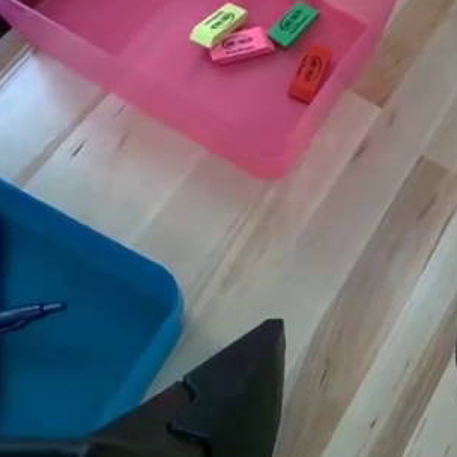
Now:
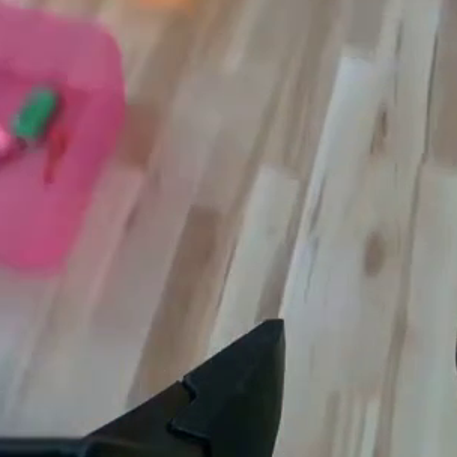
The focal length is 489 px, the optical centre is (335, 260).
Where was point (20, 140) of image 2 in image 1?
[274, 45]
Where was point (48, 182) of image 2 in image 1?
[291, 92]
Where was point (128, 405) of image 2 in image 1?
[317, 331]
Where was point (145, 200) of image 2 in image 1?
[377, 136]
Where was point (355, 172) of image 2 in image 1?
out of view
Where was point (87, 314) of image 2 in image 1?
[299, 230]
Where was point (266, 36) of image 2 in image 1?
out of view
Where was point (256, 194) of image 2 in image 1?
out of view
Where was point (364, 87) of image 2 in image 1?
out of view
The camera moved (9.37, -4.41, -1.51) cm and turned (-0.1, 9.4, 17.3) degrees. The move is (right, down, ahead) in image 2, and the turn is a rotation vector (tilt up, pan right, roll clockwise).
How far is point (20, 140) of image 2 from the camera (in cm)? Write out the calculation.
Match in image 1: (274, 45)
Lens distortion: too large to triangulate
Depth ~ 38.6 cm
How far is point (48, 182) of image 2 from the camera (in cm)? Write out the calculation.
Match in image 1: (291, 92)
Lens distortion: small
With the camera's turn undone = (291, 92) rotated by (0.1, -9.4, -17.3) degrees = (159, 119)
Parallax in x = 159 - 48 = 111 px
Pixels from centre = 159 - 335 = -176 px
Depth = (focal length * move right - pixels from centre * move ahead) / parallax = (489 * 9.37 - (-176) * (-1.51)) / 111 = (4581.93 - 265.76) / 111 = 4316.17 / 111 = 38.9 cm
